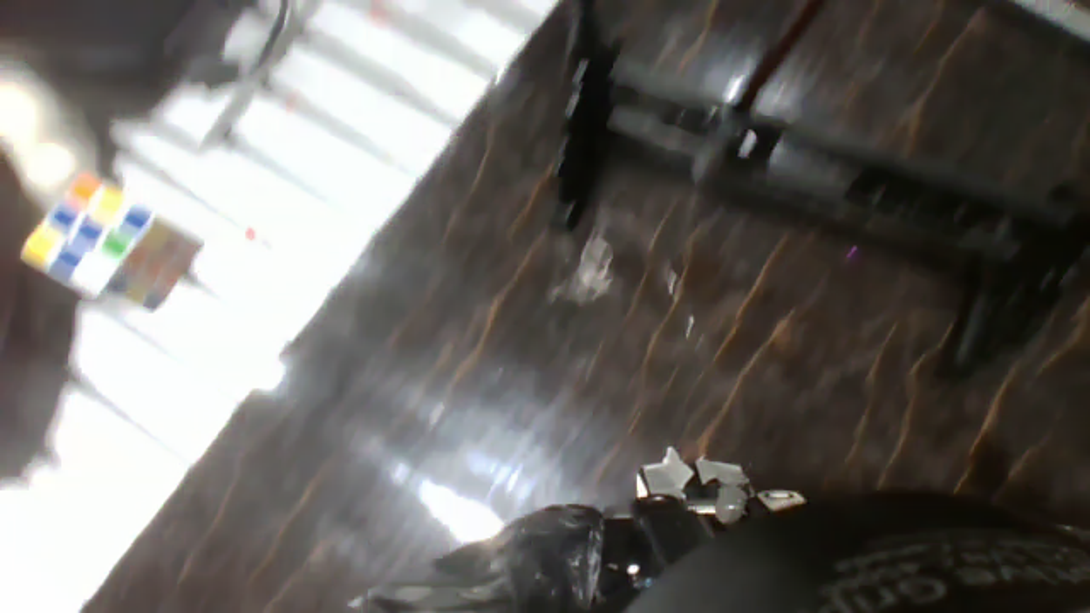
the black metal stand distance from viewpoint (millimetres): 388
